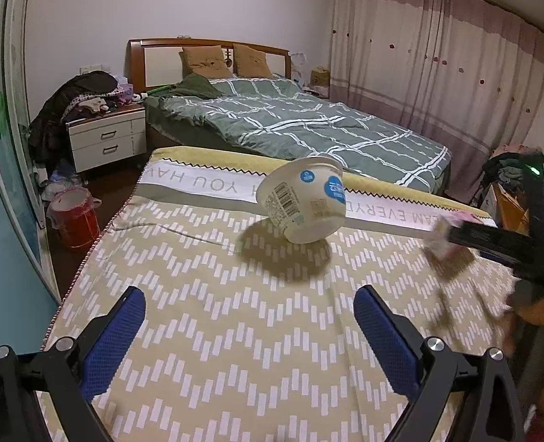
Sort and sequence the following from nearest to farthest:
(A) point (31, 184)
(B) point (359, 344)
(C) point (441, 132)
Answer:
(B) point (359, 344), (A) point (31, 184), (C) point (441, 132)

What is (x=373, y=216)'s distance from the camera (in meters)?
0.34

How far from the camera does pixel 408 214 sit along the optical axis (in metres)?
0.35

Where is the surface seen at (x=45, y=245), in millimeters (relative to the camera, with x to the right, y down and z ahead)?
(-1209, 134, 976)

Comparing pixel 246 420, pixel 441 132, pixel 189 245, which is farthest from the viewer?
pixel 441 132

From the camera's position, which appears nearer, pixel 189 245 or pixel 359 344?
pixel 359 344

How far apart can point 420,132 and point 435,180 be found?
179.1 cm

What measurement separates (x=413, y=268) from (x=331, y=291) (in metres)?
0.12

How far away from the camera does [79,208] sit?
95.6cm

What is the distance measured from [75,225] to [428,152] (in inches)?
84.80

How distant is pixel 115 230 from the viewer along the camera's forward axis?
0.23 m

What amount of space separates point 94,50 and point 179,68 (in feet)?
2.57

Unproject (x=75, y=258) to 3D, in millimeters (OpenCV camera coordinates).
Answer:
(-972, 191, 995)

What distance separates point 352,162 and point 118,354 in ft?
3.30

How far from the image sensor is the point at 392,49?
233.5cm

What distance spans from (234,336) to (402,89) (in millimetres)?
3255

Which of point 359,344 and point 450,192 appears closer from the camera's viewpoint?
point 359,344

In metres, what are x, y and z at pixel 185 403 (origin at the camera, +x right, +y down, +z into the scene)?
(-0.050, 0.113, 0.122)

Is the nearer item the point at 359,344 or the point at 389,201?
the point at 359,344

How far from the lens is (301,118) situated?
55.89 inches

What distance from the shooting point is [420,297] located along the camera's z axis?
0.750 ft

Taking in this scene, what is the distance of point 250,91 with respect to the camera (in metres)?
1.97

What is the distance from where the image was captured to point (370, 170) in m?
0.94
